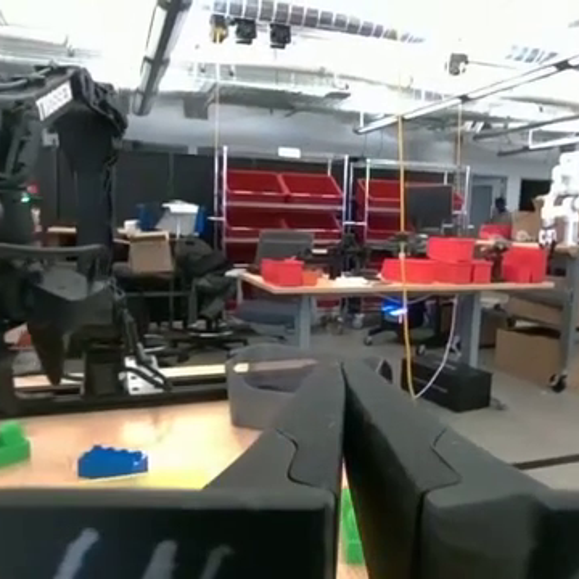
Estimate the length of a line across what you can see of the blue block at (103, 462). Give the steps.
Physical span ≈ 6.9 cm
Edges: (78, 462), (147, 462)
Span in the image = 147 − 78 = 69 px
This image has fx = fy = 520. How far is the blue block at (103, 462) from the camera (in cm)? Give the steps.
Depth = focal length × physical span / span in the image = 520 × 6.9 / 69 = 52.0 cm
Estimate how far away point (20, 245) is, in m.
0.432
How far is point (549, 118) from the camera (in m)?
5.101
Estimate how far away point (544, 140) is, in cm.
528.9
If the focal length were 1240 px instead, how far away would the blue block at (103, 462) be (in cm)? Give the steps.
Depth = focal length × physical span / span in the image = 1240 × 6.9 / 69 = 124.0 cm
